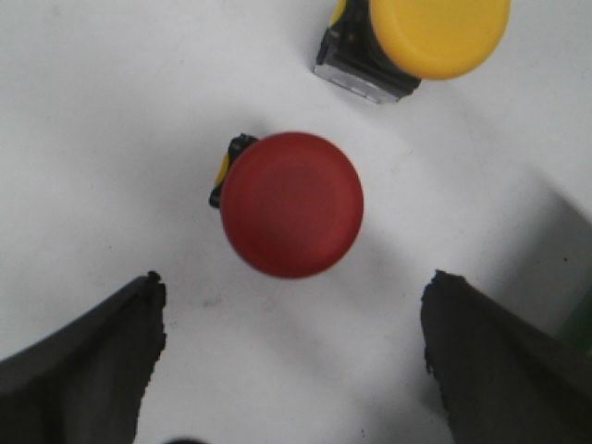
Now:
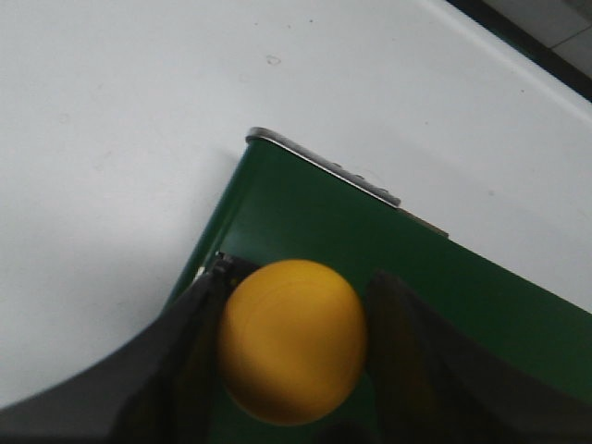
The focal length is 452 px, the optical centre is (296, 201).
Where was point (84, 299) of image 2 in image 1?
[350, 323]
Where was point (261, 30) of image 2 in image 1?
out of view
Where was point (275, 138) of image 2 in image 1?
out of view
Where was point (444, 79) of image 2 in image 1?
out of view
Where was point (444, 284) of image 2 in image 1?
out of view
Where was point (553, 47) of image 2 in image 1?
out of view
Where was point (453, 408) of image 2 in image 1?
on the gripper
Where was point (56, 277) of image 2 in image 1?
[327, 293]
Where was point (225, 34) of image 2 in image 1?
[585, 11]
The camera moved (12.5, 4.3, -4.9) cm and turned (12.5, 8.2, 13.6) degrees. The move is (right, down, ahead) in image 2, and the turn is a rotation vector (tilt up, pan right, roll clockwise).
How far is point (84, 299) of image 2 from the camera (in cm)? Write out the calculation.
Same point in image 1: (350, 323)
Lens distortion: small
Without the rotation = (350, 323) rotated by (-12.5, -8.2, -13.6) degrees = (329, 424)
Disparity in x = 329 - 84 = 245 px
Pixels from centre = 329 - 296 = 33 px
Depth = (focal length * move right - pixels from centre * move ahead) / disparity = (452 * 12.5 - 33 * (-4.9)) / 245 = (5650 - (-161.7)) / 245 = 5811.7 / 245 = 23.7 cm
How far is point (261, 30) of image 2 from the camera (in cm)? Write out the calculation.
Same point in image 1: out of view, so can't triangulate
Estimated depth ~ 29.3 cm
